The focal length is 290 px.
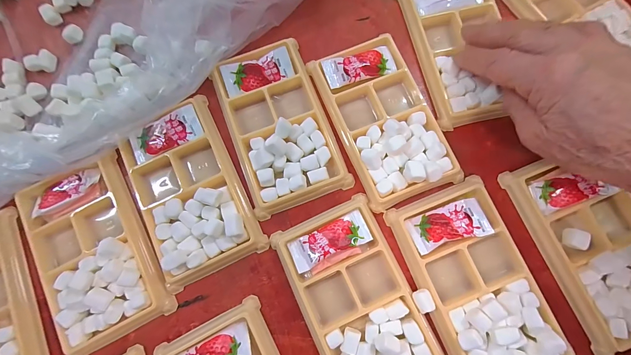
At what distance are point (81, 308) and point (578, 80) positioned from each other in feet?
1.119

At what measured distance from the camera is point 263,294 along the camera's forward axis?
214 mm

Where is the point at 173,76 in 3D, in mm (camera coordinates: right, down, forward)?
(-111, -79, 227)

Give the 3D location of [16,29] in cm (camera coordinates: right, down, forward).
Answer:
(-27.2, -13.5, 26.4)

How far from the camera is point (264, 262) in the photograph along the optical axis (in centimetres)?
21.9

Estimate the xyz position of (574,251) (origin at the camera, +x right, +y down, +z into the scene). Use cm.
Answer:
(19.0, 5.4, 21.2)

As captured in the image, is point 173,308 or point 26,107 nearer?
point 173,308

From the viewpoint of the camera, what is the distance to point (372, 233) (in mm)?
210

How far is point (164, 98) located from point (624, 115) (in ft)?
0.945

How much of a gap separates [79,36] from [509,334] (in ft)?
1.332

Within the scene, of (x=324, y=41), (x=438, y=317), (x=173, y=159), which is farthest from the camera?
(x=324, y=41)

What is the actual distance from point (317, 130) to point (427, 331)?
6.43 inches

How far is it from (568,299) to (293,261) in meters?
0.198

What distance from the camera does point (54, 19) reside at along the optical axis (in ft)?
0.852

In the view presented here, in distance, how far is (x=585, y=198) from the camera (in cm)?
21.0

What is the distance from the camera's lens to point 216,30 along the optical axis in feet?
0.773

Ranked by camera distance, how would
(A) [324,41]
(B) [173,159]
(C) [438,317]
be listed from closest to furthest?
(C) [438,317] < (B) [173,159] < (A) [324,41]

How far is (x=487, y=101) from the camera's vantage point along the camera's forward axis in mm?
226

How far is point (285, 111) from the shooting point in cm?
24.0

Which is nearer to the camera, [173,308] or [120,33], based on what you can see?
[173,308]

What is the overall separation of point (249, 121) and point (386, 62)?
12.5 centimetres

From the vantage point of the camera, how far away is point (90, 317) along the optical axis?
0.204 m
